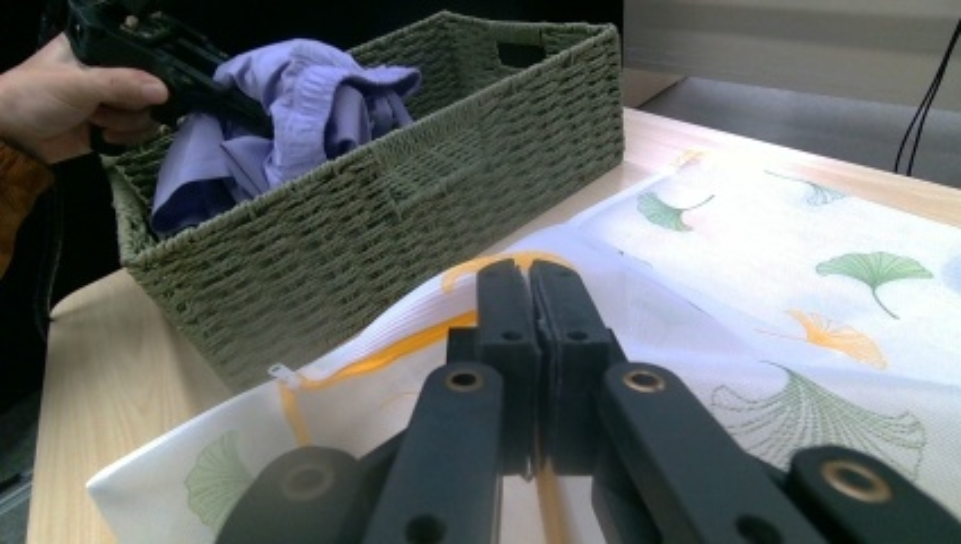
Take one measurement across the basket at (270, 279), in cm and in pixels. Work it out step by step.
True size ≈ 36.9 cm
Edge pixels: (145, 290), (617, 73)
Size in pixels = √((617 - 145)² + (290 - 73)²) = 519 px
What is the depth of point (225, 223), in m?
0.28
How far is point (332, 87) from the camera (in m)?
0.34
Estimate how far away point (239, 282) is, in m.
0.29
